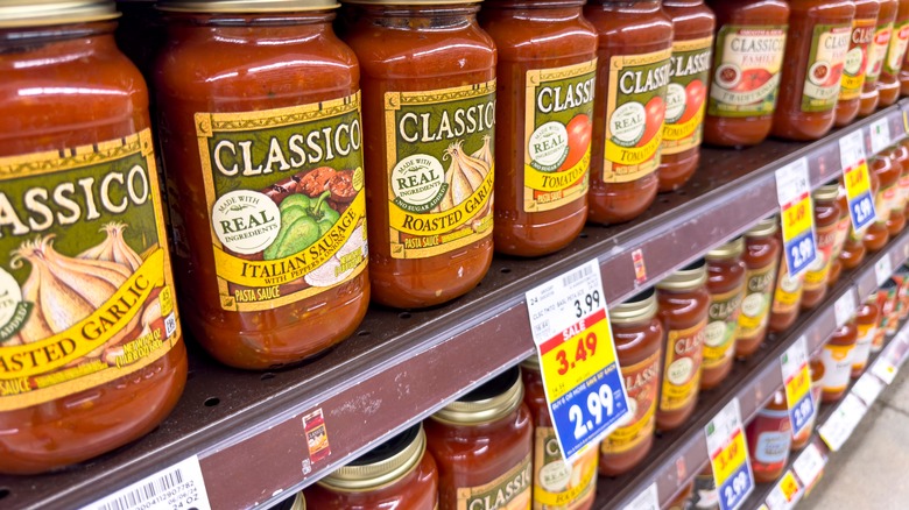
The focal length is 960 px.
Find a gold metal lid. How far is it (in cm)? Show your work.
Location: (381, 464)
Edges: (304, 503), (425, 439)
Apparent span = sqrt((425 - 304)^2 + (503 - 439)^2) = 137 px
Actual span ≈ 7.8 cm
Distance = focal length * actual span / apparent span = 960 * 7.8 / 137 = 54.7 cm
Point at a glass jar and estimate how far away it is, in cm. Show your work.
Location: (638, 382)
Edges: (624, 473), (645, 291)
Apparent span = sqrt((645 - 624)^2 + (473 - 291)^2) = 183 px
Actual span ≈ 13.7 cm
Distance = focal length * actual span / apparent span = 960 * 13.7 / 183 = 71.9 cm
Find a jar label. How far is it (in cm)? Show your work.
Location: (441, 169)
Edges: (431, 255), (448, 90)
Apparent span = sqrt((448 - 431)^2 + (255 - 90)^2) = 166 px
Actual span ≈ 9.0 cm
Distance = focal length * actual span / apparent span = 960 * 9.0 / 166 = 52.0 cm
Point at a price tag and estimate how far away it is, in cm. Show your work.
Location: (578, 358)
Edges: (566, 274), (590, 444)
Apparent span = sqrt((590 - 566)^2 + (444 - 274)^2) = 172 px
Actual span ≈ 11.0 cm
Distance = focal length * actual span / apparent span = 960 * 11.0 / 172 = 61.4 cm
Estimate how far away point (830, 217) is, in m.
0.994
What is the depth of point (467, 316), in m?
0.555
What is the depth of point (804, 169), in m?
0.841
